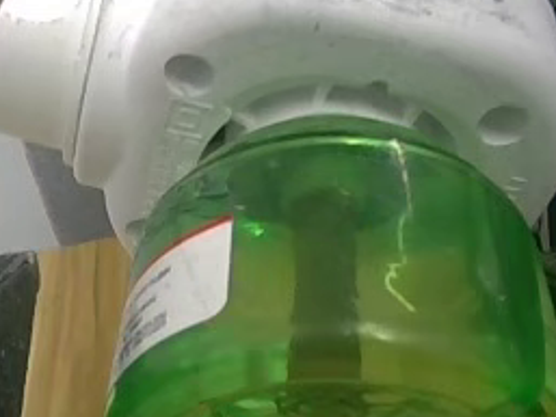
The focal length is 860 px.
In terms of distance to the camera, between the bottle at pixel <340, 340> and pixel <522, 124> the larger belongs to pixel <522, 124>.
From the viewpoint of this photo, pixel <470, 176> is 8.5 centimetres away.
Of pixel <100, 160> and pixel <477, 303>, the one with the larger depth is pixel <100, 160>.
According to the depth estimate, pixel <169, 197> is 9.0 centimetres from the camera.
